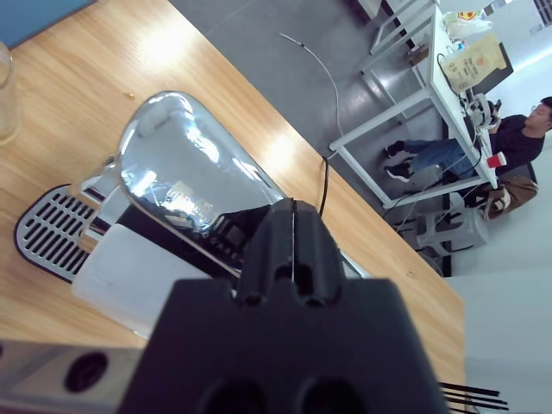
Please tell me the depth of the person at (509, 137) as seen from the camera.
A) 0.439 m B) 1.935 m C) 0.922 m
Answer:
B
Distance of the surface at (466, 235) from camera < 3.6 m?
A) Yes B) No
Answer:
A
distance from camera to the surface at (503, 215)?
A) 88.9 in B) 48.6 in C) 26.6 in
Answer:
A
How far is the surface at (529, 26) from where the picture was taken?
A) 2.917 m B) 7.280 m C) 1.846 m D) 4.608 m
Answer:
A
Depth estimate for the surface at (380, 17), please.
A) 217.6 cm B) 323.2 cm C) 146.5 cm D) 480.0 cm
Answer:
B
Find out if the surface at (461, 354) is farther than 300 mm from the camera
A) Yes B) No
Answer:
A
